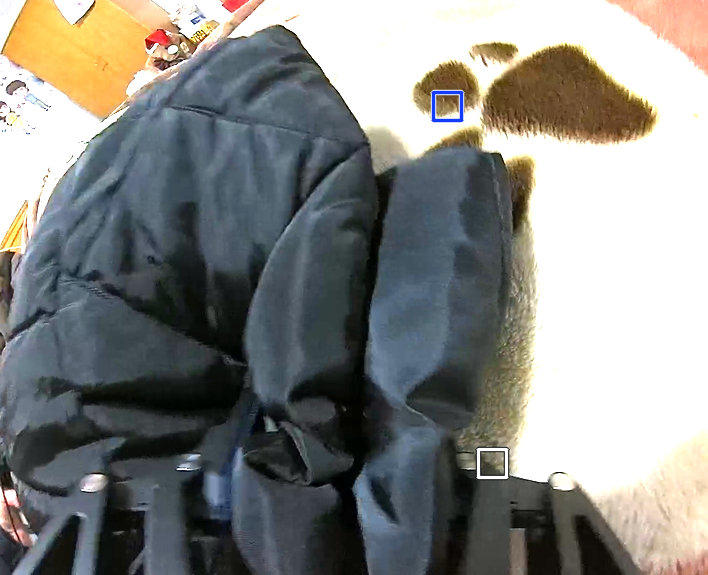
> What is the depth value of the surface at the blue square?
About 0.139 m.
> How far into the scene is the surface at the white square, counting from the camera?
About 0.087 m.
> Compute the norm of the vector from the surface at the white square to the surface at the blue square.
About 0.149 m.
